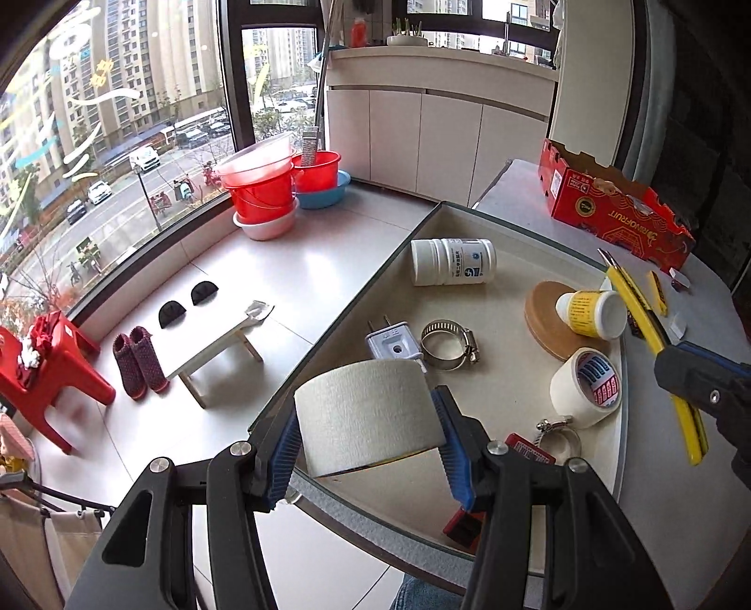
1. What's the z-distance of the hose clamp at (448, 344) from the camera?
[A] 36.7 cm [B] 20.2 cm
[B] 20.2 cm
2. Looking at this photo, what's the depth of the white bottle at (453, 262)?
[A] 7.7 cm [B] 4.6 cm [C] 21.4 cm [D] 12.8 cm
[C] 21.4 cm
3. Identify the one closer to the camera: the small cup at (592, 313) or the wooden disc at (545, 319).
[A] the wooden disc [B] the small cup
[B] the small cup
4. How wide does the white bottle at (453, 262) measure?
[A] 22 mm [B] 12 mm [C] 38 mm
[C] 38 mm
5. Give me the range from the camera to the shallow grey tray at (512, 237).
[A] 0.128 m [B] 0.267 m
[B] 0.267 m
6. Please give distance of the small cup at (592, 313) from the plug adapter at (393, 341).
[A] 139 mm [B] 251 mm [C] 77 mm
[A] 139 mm
